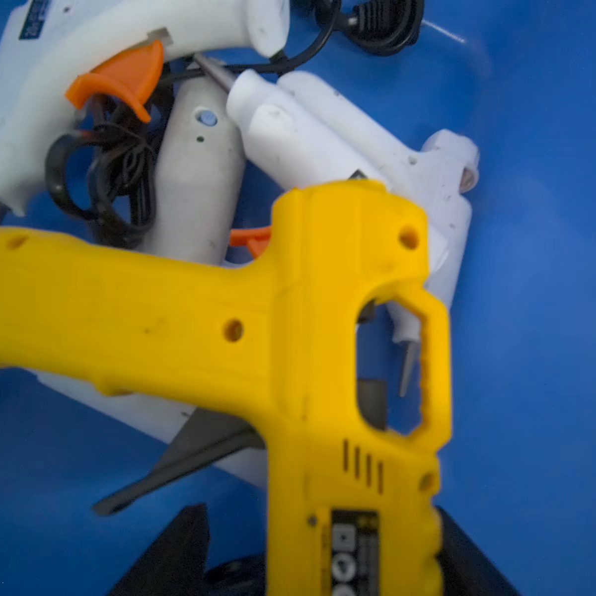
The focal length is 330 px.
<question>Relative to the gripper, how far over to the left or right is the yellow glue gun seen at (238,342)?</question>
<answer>1.4 centimeters to the left.</answer>
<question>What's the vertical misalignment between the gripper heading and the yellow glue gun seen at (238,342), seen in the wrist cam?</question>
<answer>5.3 centimeters up.</answer>
